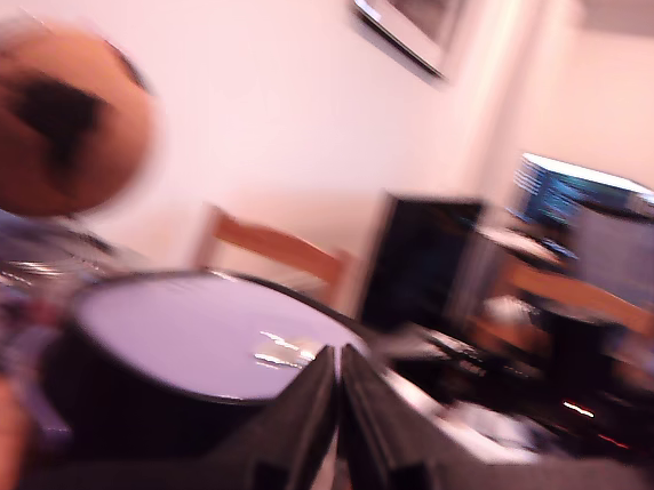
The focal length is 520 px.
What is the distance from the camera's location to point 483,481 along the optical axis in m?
0.055

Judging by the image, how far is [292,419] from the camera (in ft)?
0.304

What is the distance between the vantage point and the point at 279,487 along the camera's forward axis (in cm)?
6.8

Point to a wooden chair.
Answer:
(277,249)

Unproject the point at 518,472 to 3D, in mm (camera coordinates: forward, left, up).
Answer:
(56, -20, -24)

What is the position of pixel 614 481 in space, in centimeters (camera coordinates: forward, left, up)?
(5.4, -3.0, -2.4)

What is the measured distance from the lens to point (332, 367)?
11.6 cm

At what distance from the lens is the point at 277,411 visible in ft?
0.315

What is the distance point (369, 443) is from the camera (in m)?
0.088

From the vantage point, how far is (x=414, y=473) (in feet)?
0.201

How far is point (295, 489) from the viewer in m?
0.078
